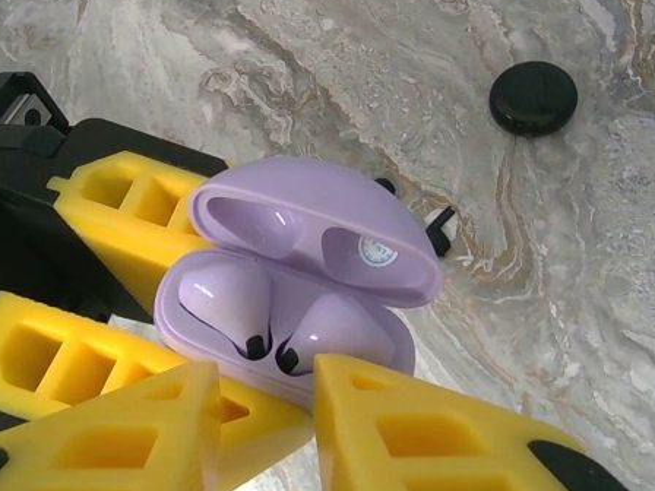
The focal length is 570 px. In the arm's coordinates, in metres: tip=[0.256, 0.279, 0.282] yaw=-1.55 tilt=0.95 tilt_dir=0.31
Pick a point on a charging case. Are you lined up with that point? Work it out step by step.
Charging case: at (404, 345)
Going straight down, the gripper lands at: (275, 385)
Error right in the picture ≈ 0.021 m
Error up in the picture ≈ 0.007 m
Picture right, in the arm's axes = (cos(yaw), sin(yaw)) = (cos(-1.55), sin(-1.55)) = (0.021, -1.000)
Picture up, in the arm's axes = (-sin(yaw), cos(yaw)) = (1.000, 0.021)
Move = error right · picture right + error up · picture up = 0.021 · (0.021, -1.000) + 0.007 · (1.000, 0.021) = (0.007, -0.021) m
Target = tip + move = (0.256, 0.279) + (0.007, -0.021) = (0.263, 0.258) m
Length of the move = √(0.007² + (-0.021)²) = 0.022 m
Lined up (within 0.02 m)? 0.022 ≥ 0.02, so no
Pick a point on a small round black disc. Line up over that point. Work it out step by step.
Small round black disc: at (532, 95)
Going straight down, the gripper lands at: (275, 385)
Error right in the picture ≈ 0.082 m
Error up in the picture ≈ 0.176 m
Picture right, in the arm's axes = (cos(yaw), sin(yaw)) = (cos(-1.55), sin(-1.55)) = (0.021, -1.000)
Picture up, in the arm's axes = (-sin(yaw), cos(yaw)) = (1.000, 0.021)
Move = error right · picture right + error up · picture up = 0.082 · (0.021, -1.000) + 0.176 · (1.000, 0.021) = (0.178, -0.078) m
Target = tip + move = (0.256, 0.279) + (0.178, -0.078) = (0.434, 0.201) m
Length of the move = √(0.178² + (-0.078)²) = 0.194 m
Lined up before moving (within 0.02 m)? 0.194 ≥ 0.02, so no
